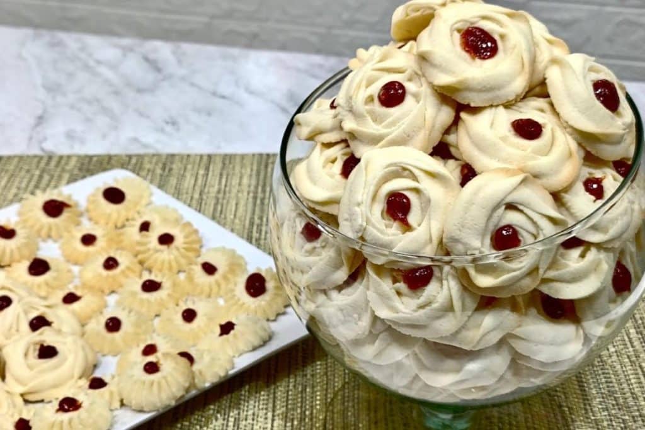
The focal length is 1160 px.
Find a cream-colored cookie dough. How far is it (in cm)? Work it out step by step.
Position in the image: (589, 107)
Edge pixels: (558, 56), (626, 157)
Size in the image = √((626 − 558)² + (157 − 56)²) = 122 px
Actual size ≈ 5.1 cm
Distance from the camera = focal length × actual size ÷ size in the image = 1160 × 5.1 ÷ 122 = 48.5 cm
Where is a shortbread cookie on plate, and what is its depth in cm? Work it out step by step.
Position in the image: (237, 336)
Edge pixels: (197, 347), (270, 327)
Size in the image = √((270 − 197)² + (347 − 327)²) = 76 px
Actual size ≈ 4.3 cm
Distance from the camera = focal length × actual size ÷ size in the image = 1160 × 4.3 ÷ 76 = 65.6 cm
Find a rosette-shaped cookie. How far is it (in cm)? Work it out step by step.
Position in the image: (502, 230)
Edge pixels: (496, 295), (508, 169)
Size in the image = √((508 − 496)² + (295 − 169)²) = 127 px
Actual size ≈ 5.0 cm
Distance from the camera = focal length × actual size ÷ size in the image = 1160 × 5.0 ÷ 127 = 45.7 cm
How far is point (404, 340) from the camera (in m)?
0.485
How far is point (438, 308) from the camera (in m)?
0.462
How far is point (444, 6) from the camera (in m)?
0.527
